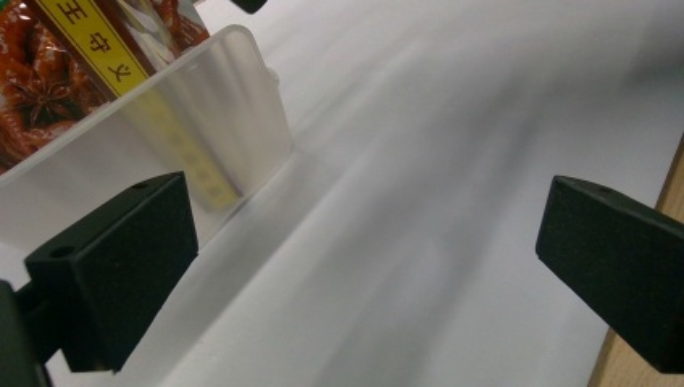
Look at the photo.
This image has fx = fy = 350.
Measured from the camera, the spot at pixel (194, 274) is 18.4 centimeters away.
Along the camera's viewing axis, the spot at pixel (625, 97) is 19.9 centimeters out.
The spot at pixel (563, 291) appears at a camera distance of 14.1 centimeters.
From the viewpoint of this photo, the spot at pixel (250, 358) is 15.0 centimeters away.
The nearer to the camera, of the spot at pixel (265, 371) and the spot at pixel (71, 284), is the spot at pixel (71, 284).
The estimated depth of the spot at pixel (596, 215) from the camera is 7.3 centimeters.
